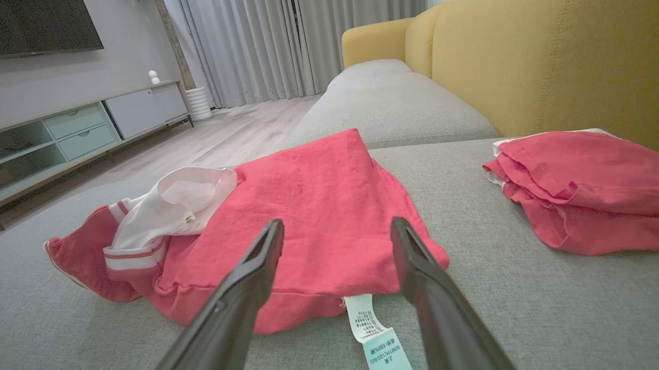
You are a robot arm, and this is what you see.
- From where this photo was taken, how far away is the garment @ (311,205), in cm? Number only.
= 26.5
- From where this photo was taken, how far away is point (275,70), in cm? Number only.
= 366.3
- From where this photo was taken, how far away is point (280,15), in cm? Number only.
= 336.3
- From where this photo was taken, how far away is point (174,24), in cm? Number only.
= 310.8
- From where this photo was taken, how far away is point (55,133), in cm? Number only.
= 169.0
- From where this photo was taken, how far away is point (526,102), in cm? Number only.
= 55.9
